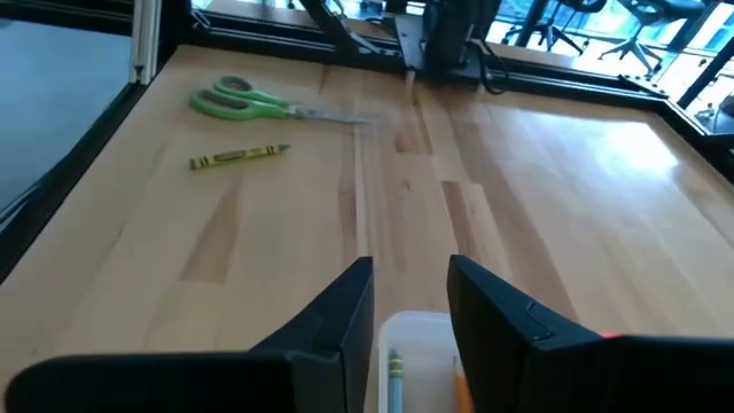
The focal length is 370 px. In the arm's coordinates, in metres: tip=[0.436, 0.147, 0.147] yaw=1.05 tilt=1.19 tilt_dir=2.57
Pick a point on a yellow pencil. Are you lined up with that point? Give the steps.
Yellow pencil: at (239, 155)
Spot straight below the gripper: below the image
Error right in the image ≈ -0.121 m
Error up in the image ≈ 0.217 m
Image right, in the arm's axes = (cos(yaw), sin(yaw)) = (cos(1.05), sin(1.05)) = (0.498, 0.867)
Image up, in the arm's axes = (-sin(yaw), cos(yaw)) = (-0.867, 0.498)
Move = error right · image right + error up · image up = -0.121 · (0.498, 0.867) + 0.217 · (-0.867, 0.498) = (-0.248, 0.003) m
Goal = tip + move = (0.436, 0.147) + (-0.248, 0.003) = (0.188, 0.150) m
Length of the move = √((-0.248)² + 0.003²) = 0.248 m
Lined up (within 0.02 m)? 0.248 ≥ 0.02, so no
